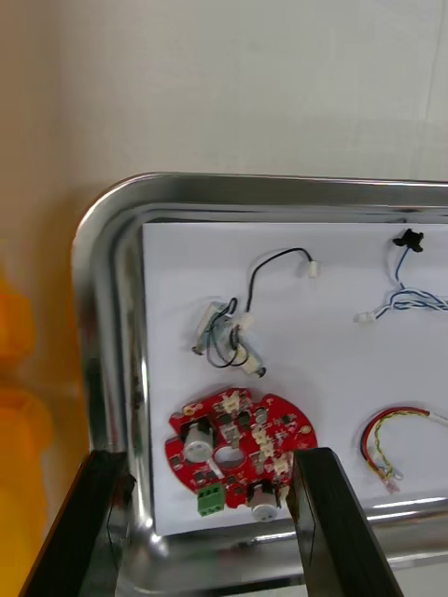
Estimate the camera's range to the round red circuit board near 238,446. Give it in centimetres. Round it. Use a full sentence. The distance between the lens and the round red circuit board near 238,446 is 22 centimetres.
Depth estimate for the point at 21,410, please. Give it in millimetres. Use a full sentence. The point at 21,410 has a depth from the camera of 191 millimetres.
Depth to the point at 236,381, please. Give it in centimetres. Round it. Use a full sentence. The camera is separated from the point at 236,381 by 21 centimetres.
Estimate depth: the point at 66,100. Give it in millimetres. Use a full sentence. The depth of the point at 66,100 is 157 millimetres.
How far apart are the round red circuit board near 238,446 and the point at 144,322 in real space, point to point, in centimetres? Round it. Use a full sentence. The vector from the round red circuit board near 238,446 to the point at 144,322 has a length of 9 centimetres.
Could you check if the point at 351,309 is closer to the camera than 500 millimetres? yes
